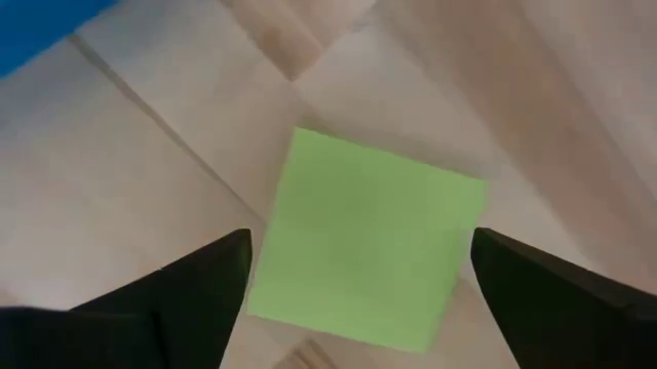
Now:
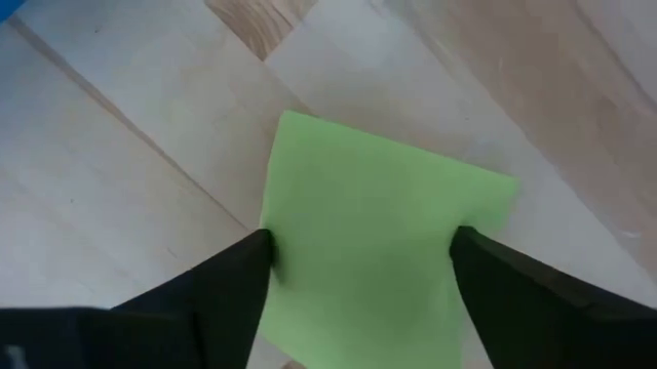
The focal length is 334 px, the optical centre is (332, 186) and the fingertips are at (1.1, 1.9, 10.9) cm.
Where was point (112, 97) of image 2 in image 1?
[152, 104]
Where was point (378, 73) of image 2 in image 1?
[382, 97]
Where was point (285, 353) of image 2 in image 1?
[289, 322]
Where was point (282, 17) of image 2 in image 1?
[311, 46]
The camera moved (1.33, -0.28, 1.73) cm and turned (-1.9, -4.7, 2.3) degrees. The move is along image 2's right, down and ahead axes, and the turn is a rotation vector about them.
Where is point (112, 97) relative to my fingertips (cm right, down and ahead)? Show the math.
Match in image 1: (152, 104)
Lens distortion: small
Corrected for the turn = (152, 104) rotated by (1.9, 4.7, -2.3) degrees = (181, 102)
Disparity in x = 181 − 112 = 69 px
Pixels from centre = 181 − 332 = -151 px
Depth = (focal length × move right − pixels from centre × move ahead) / disparity = (334 × 1.33 − (-151) × 1.73) / 69 = (444.22 − (-261.23)) / 69 = 705.45 / 69 = 10.2 cm
Right of the camera = (x − centre x) × depth / focal length = (112 − 332) × 10.2 / 334 = -6.7 cm
Down from the camera = (y − centre y) × depth / focal length = (97 − 186) × 10.2 / 334 = -2.7 cm
Offset = (right, down, depth) − fingertips = (-6.7, -2.7, 10.2) − (1.1, 1.9, 10.9) = (-7.8, -4.6, -0.7) cm
Between the fingers? no
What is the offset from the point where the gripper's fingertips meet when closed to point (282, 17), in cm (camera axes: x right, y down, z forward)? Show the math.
Match in image 1: (311, 46)
Lens distortion: small
Corrected for the turn = (311, 46) rotated by (1.9, 4.7, -2.3) degrees = (332, 34)
Disparity in x = 332 − 282 = 50 px
Pixels from centre = 332 − 332 = 0 px
Depth = (focal length × move right − pixels from centre × move ahead) / disparity = (334 × 1.33 − 0 × 1.73) / 50 = (444.22 − 0) / 50 = 444.22 / 50 = 8.9 cm
Right of the camera = (x − centre x) × depth / focal length = (282 − 332) × 8.9 / 334 = -1.3 cm
Down from the camera = (y − centre y) × depth / focal length = (17 − 186) × 8.9 / 334 = -4.5 cm
Offset = (right, down, depth) − fingertips = (-1.3, -4.5, 8.9) − (1.1, 1.9, 10.9) = (-2.4, -6.4, -2.0) cm
Between the fingers? no
